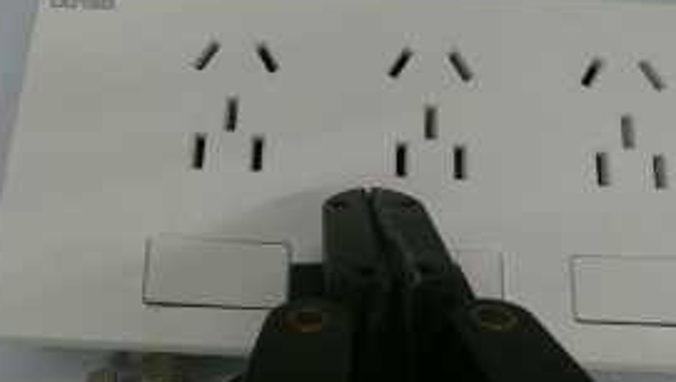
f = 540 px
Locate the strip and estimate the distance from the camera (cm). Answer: (537,83), 12 cm
